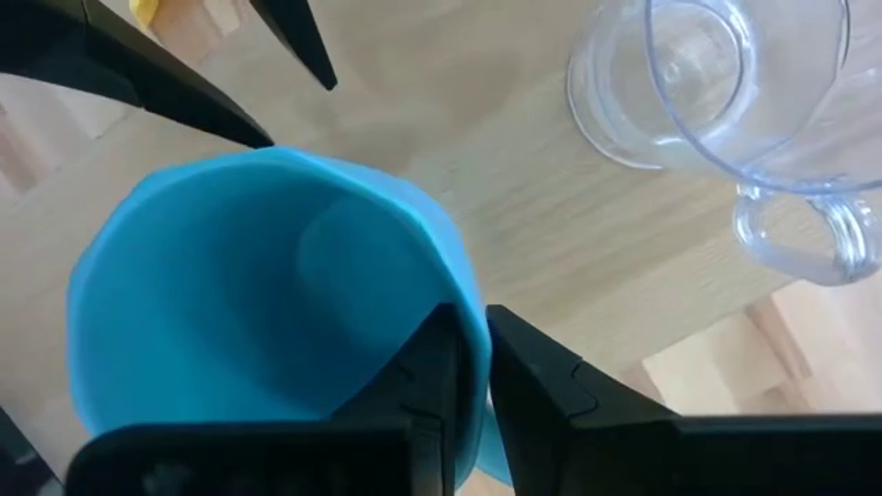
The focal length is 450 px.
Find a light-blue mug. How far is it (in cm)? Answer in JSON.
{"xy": [273, 261], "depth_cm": 15.1}
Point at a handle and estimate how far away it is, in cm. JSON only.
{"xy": [846, 214], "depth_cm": 9.6}
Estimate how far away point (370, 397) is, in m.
0.063
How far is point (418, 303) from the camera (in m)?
0.155
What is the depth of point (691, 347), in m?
0.331
